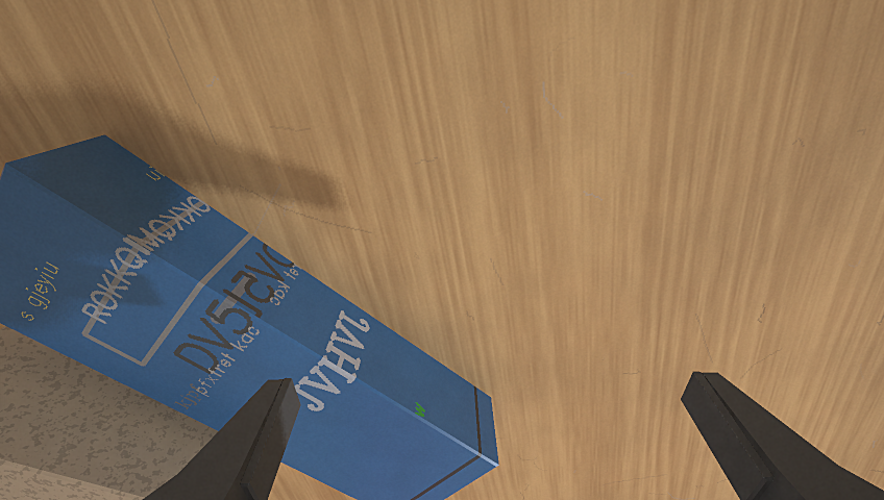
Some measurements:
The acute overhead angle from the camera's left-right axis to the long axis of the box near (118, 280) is 42 degrees.
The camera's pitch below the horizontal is 62 degrees.
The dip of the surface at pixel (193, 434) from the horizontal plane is 90 degrees.
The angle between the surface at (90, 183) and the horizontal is 90 degrees.
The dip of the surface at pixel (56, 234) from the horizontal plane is 0 degrees.
